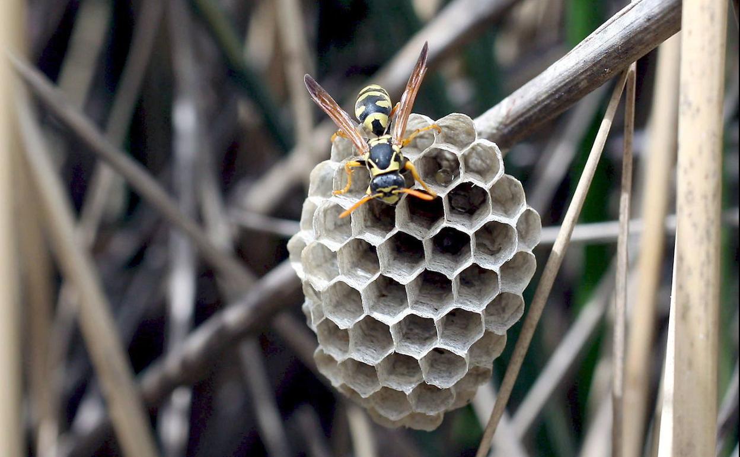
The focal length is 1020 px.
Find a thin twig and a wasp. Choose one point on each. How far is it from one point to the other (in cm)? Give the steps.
Thin twig: at (130, 173), depth ~ 15.3 cm
Wasp: at (382, 142), depth ~ 11.6 cm
Difference across the image ~ 3.8 cm
Depth difference = 15.3 - 11.6 = 3.7 cm
Straight-line distance = sqrt(difference across the image**2 + depth difference**2) = sqrt(3.8**2 + 3.7**2) = 5.3 cm
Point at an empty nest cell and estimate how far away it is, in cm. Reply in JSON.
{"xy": [370, 340], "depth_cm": 11.7}
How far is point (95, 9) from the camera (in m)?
0.21
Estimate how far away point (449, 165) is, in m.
0.12
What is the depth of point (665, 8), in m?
0.11
